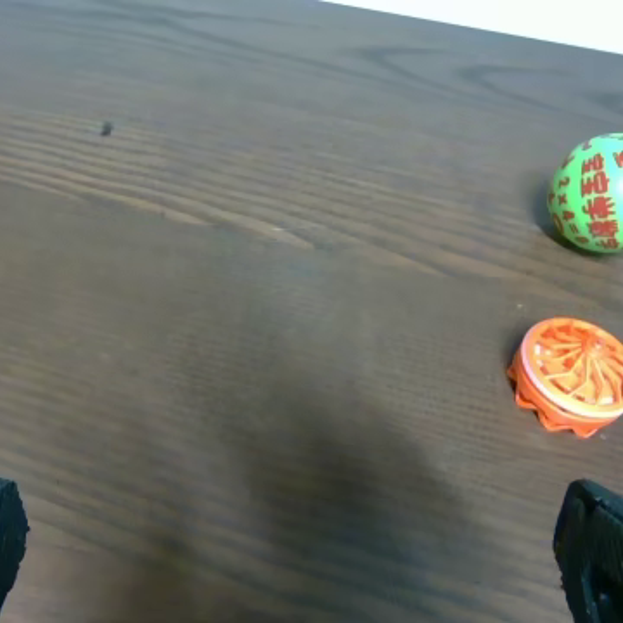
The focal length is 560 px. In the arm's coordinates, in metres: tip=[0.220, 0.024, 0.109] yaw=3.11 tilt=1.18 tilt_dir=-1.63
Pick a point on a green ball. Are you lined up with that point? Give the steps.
Green ball: at (613, 198)
Where the gripper would land if lowered straight down: below the image
Error right in the image ~ 0.179 m
Error up in the image ~ 0.202 m
Image right, in the arm's axes = (cos(yaw), sin(yaw)) = (cos(3.11), sin(3.11)) = (-1.000, 0.032)
Image up, in the arm's axes = (-sin(yaw), cos(yaw)) = (-0.032, -1.000)
Move = error right * image right + error up * image up = 0.179 * (-1.000, 0.032) + 0.202 * (-0.032, -1.000) = (-0.185, -0.196) m
Target = tip + move = (0.220, 0.024) + (-0.185, -0.196) = (0.035, -0.172) m
Length of the move = sqrt((-0.185)**2 + (-0.196)**2) = 0.270 m
Lined up (within 0.02 m)? 0.270 >= 0.02, so no
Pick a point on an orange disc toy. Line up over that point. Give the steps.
Orange disc toy: at (575, 374)
Where the gripper would land if lowered straight down: below the image
Error right in the image ~ 0.136 m
Error up in the image ~ 0.104 m
Image right, in the arm's axes = (cos(yaw), sin(yaw)) = (cos(3.11), sin(3.11)) = (-1.000, 0.032)
Image up, in the arm's axes = (-sin(yaw), cos(yaw)) = (-0.032, -1.000)
Move = error right * image right + error up * image up = 0.136 * (-1.000, 0.032) + 0.104 * (-0.032, -1.000) = (-0.139, -0.100) m
Target = tip + move = (0.220, 0.024) + (-0.139, -0.100) = (0.081, -0.076) m
Length of the move = sqrt((-0.139)**2 + (-0.100)**2) = 0.171 m
Lined up before the move (within 0.02 m)? 0.171 >= 0.02, so no
